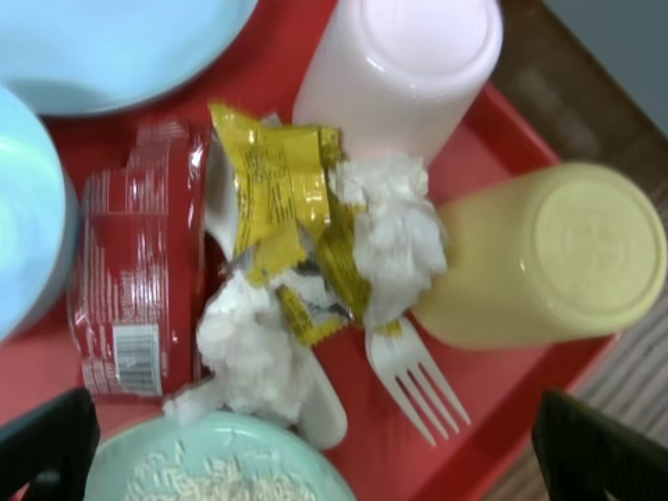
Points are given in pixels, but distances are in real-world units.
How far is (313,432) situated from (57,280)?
120mm

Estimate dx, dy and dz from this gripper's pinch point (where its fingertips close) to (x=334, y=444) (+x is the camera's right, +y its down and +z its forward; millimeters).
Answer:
(4, 51, 102)

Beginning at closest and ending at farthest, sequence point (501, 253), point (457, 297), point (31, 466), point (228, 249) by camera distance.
point (31, 466) < point (501, 253) < point (457, 297) < point (228, 249)

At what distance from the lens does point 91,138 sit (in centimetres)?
20.6

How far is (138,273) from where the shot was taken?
167 mm

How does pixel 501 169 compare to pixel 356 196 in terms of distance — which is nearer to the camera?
pixel 356 196

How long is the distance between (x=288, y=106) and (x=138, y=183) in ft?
0.283

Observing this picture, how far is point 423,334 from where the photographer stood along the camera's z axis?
214 mm

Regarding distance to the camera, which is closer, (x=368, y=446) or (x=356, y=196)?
(x=356, y=196)

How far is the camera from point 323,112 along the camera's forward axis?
172 millimetres

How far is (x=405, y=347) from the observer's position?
0.686 ft

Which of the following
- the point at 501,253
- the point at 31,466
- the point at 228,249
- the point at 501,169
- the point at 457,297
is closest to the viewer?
the point at 31,466

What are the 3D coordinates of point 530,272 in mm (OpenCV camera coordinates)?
(60, 7, 138)

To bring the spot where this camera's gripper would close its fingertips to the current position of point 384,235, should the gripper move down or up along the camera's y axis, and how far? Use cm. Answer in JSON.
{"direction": "up", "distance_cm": 3.9}

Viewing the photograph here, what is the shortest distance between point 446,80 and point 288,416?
0.128 metres

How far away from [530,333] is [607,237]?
3.8cm

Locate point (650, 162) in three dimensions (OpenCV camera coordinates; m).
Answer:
(0.175, -0.049, 0.253)

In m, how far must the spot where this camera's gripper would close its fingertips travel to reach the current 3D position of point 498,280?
0.080

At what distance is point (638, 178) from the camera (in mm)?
250

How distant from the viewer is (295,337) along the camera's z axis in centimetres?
18.4

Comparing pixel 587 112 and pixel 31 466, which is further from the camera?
pixel 587 112

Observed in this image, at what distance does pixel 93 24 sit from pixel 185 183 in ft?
0.337

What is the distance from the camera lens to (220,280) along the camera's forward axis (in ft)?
0.645

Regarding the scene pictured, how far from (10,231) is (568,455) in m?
0.217

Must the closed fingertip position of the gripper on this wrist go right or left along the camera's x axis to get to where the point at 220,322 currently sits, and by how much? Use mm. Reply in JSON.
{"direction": "left", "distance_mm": 38}

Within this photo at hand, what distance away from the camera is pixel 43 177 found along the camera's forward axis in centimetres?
18.9

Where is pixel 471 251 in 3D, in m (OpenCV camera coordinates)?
(0.047, 0.000, 0.156)
